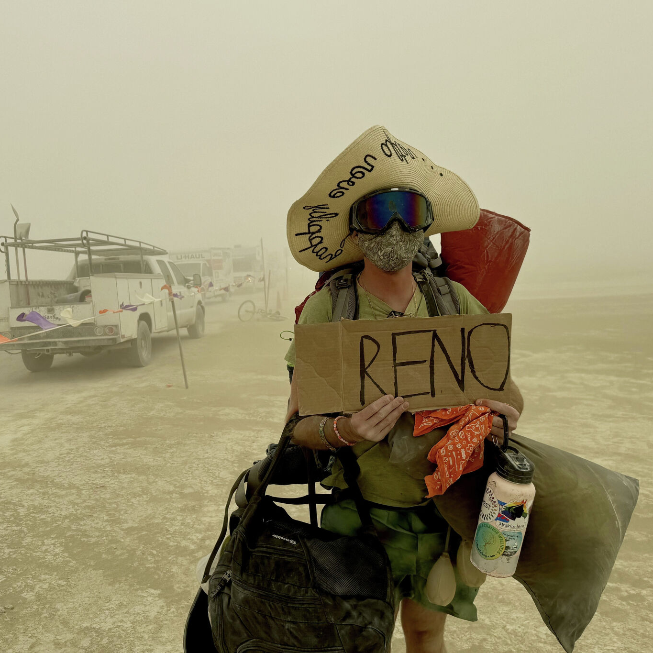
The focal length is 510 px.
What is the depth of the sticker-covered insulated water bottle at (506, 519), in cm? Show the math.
Edge pixels: (519, 452), (489, 575)
Real span ≈ 33.3 cm
Span in the image = sqrt((519 - 489)^2 + (575 - 452)^2) = 127 px
Distance = focal length * real span / span in the image = 510 * 33.3 / 127 = 133.7 cm
